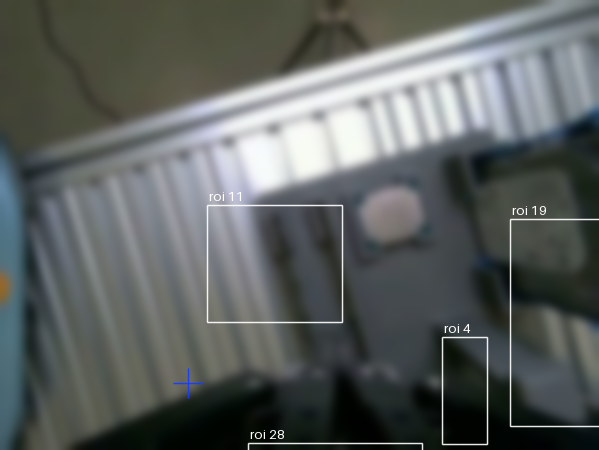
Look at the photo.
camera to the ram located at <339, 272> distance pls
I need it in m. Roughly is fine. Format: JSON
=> {"value_m": 0.31}
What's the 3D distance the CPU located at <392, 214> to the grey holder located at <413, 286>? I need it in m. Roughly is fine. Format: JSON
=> {"value_m": 0.07}
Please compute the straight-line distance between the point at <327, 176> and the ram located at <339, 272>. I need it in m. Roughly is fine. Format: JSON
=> {"value_m": 0.08}
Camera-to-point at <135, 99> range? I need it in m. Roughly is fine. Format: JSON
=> {"value_m": 1.13}
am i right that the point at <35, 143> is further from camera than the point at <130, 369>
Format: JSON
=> {"value": true}
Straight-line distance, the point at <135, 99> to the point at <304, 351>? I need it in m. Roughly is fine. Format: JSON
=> {"value_m": 1.05}
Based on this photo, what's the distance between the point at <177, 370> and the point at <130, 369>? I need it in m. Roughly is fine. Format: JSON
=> {"value_m": 0.04}
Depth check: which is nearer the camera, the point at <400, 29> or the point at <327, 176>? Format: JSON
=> {"value": "point at <327, 176>"}
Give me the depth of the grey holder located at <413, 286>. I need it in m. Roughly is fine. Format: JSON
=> {"value_m": 0.32}
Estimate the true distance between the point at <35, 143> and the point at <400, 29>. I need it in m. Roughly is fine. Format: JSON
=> {"value_m": 1.12}
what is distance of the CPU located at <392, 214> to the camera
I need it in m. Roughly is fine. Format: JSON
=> {"value_m": 0.31}
